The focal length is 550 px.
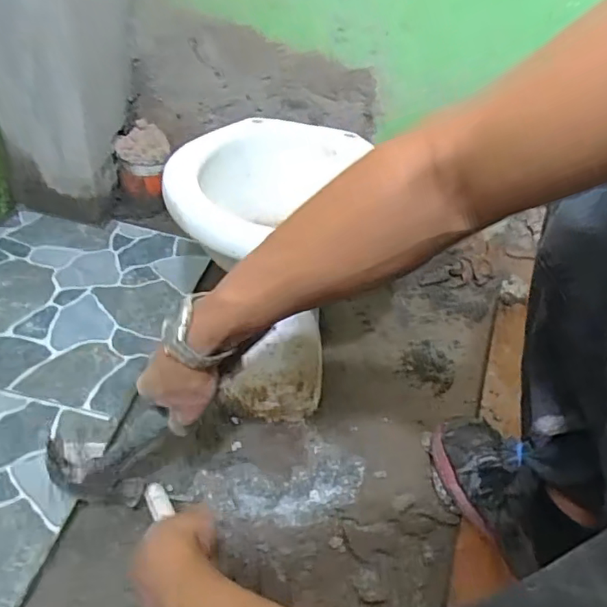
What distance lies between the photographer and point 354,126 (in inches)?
37.48

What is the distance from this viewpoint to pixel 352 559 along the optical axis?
0.603 meters

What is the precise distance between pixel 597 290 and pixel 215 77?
751 mm

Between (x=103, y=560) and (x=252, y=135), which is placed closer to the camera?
(x=103, y=560)

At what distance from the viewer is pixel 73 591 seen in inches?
21.44

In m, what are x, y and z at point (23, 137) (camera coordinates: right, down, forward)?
(-0.440, -0.261, 0.879)

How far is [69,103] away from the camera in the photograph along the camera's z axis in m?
0.907

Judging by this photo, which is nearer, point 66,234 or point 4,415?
point 4,415

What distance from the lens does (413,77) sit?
89.4 centimetres

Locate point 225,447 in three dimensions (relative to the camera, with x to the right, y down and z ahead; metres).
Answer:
(-0.095, 0.176, 0.668)

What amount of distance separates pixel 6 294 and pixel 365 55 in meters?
0.653

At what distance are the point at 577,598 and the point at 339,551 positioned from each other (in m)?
0.335

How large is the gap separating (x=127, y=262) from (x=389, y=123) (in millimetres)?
500

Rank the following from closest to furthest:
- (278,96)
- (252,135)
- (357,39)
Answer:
(252,135), (357,39), (278,96)

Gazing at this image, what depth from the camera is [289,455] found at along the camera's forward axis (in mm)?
657

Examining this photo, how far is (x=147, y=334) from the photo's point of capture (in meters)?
0.808

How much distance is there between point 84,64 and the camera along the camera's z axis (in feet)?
2.953

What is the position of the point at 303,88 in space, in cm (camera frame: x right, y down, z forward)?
(0.1, -36.4, 93.5)

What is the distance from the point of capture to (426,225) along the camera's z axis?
0.333m

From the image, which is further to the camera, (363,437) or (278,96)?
(278,96)

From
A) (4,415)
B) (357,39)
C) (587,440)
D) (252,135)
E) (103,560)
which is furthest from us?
(357,39)

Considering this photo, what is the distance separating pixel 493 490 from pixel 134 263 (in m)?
0.640

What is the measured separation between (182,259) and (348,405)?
0.380 metres
